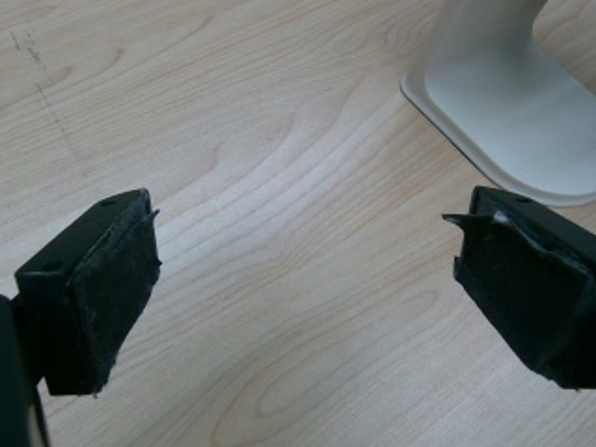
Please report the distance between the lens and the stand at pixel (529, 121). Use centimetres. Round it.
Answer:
25 centimetres
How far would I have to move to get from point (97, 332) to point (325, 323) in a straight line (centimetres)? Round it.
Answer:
13 centimetres
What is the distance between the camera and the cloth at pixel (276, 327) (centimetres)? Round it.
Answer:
cloth not visible
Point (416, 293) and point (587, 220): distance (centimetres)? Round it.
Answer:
12 centimetres
